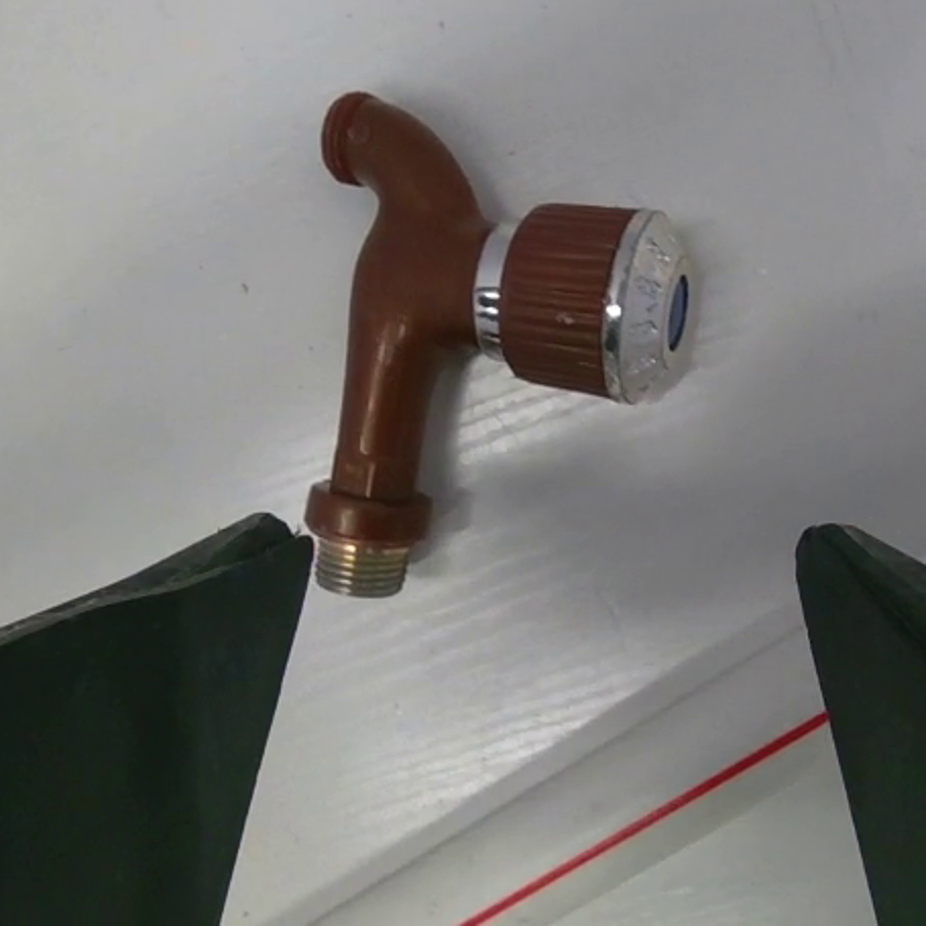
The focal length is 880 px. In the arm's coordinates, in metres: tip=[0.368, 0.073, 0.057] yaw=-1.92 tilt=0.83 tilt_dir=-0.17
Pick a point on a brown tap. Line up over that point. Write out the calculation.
Brown tap: pixel (556, 294)
Spot straight below the gripper: (598, 500)
Offset right in the image: about -0.003 m
Offset up in the image: about 0.043 m
Image right, in the arm's axes = (cos(yaw), sin(yaw)) = (cos(-1.92), sin(-1.92)) = (-0.342, -0.940)
Image up, in the arm's axes = (-sin(yaw), cos(yaw)) = (0.940, -0.342)
Move = offset right * image right + offset up * image up = -0.003 * (-0.342, -0.940) + 0.043 * (0.940, -0.342) = (0.041, -0.012) m
New position = tip + move = (0.368, 0.073) + (0.041, -0.012) = (0.409, 0.061) m
Distance to move = sqrt(0.041^2 + (-0.012)^2) = 0.043 m
Lined up before moving (within 0.02 m)? 0.043 >= 0.02, so no
